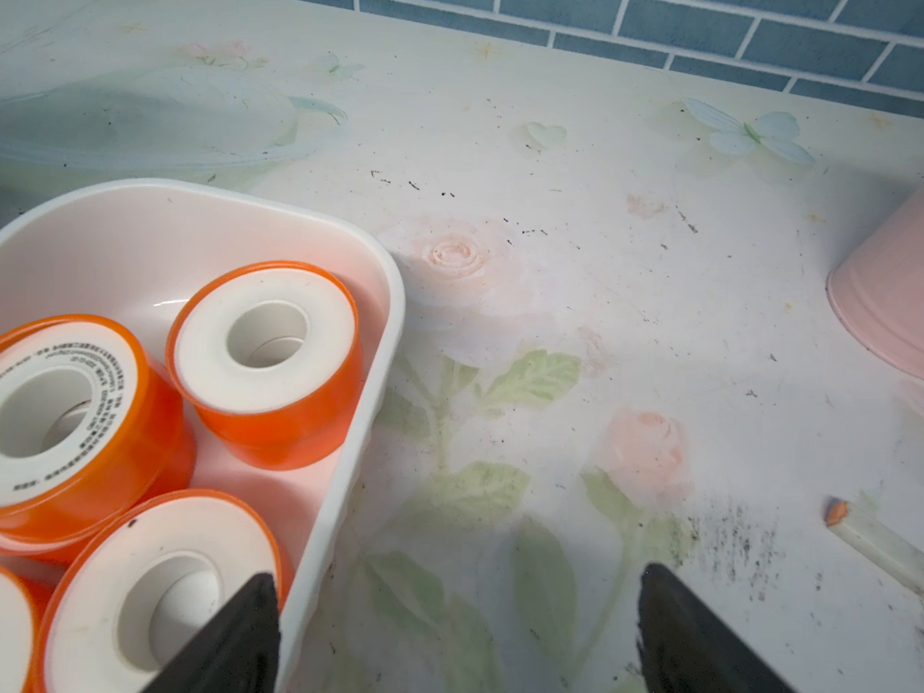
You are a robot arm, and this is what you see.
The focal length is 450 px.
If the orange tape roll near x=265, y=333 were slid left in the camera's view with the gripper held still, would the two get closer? No
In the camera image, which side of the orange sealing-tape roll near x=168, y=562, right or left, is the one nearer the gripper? Right
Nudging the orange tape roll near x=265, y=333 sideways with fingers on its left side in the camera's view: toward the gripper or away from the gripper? Toward the gripper
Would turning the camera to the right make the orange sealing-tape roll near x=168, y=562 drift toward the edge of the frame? Yes
